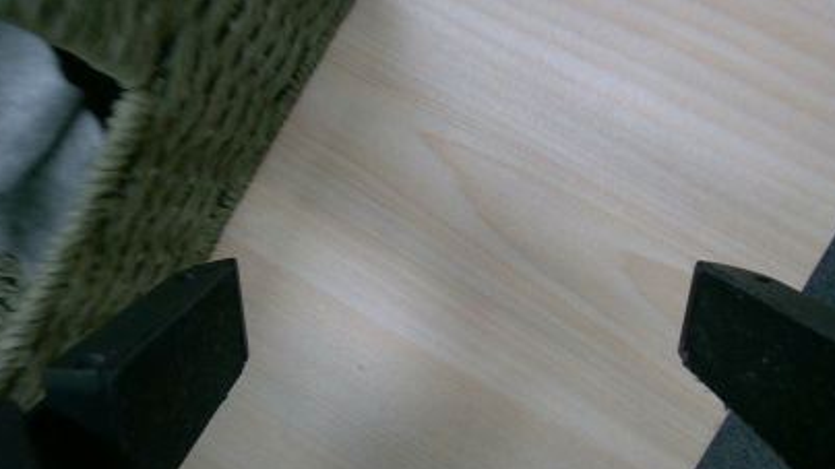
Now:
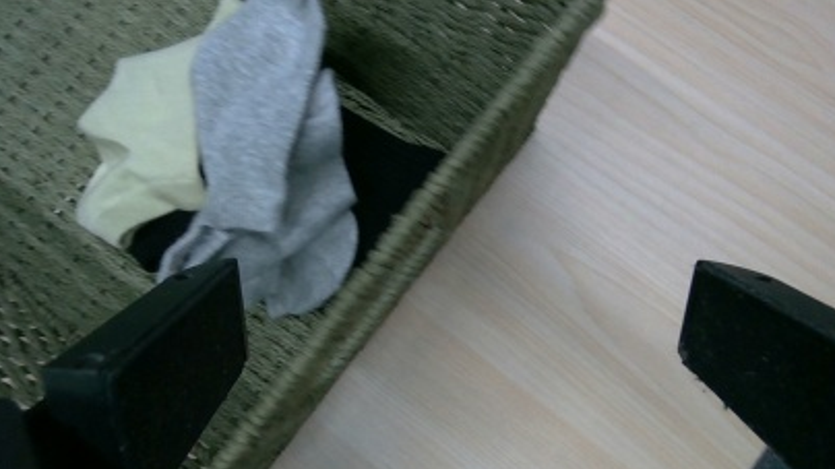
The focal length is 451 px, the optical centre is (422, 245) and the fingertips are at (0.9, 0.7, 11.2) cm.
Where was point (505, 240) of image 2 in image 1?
[353, 133]
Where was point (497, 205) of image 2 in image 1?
[334, 83]
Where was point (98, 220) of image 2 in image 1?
out of view
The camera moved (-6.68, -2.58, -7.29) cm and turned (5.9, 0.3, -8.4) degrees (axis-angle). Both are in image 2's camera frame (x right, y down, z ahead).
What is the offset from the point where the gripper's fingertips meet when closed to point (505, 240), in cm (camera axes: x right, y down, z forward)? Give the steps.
Same point in image 1: (353, 133)
Lens distortion: small
With the camera's turn undone = (353, 133) rotated by (-5.9, -0.3, 8.4) degrees = (365, 172)
Shift in x = 365 - 505 = -140 px
Pixels from centre = 365 - 422 = -57 px
Depth = (focal length · move right - pixels from centre · move ahead) / shift = (451 · (-6.68) - (-57) · (-7.29)) / (-140) = (-3012.68 - 415.53) / (-140) = -3428.21 / (-140) = 24.5 cm
Right of the camera = (x - centre x) · depth / focal length = (505 - 422) · 24.5 / 451 = 4.5 cm
Down from the camera = (y - centre y) · depth / focal length = (240 - 245) · 24.5 / 451 = -0.3 cm
Offset = (right, down, depth) - fingertips = (4.5, -0.3, 24.5) - (0.9, 0.7, 11.2) = (3.6, -1.0, 13.3) cm
Is that point where the fingertips would close? no
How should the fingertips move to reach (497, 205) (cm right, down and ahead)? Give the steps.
Same point in image 1: (334, 83)
Lens distortion: small
With the camera's turn undone = (334, 83) rotated by (-5.9, -0.3, 8.4) degrees = (355, 123)
Shift in x = 355 - 497 = -142 px
Pixels from centre = 355 - 422 = -67 px
Depth = (focal length · move right - pixels from centre · move ahead) / shift = (451 · (-6.68) - (-67) · (-7.29)) / (-142) = (-3012.68 - 488.43) / (-142) = -3501.11 / (-142) = 24.7 cm
Right of the camera = (x - centre x) · depth / focal length = (497 - 422) · 24.7 / 451 = 4.1 cm
Down from the camera = (y - centre y) · depth / focal length = (205 - 245) · 24.7 / 451 = -2.2 cm
Offset = (right, down, depth) - fingertips = (4.1, -2.2, 24.7) - (0.9, 0.7, 11.2) = (3.2, -2.9, 13.5) cm
Is that point where the fingertips would close? no
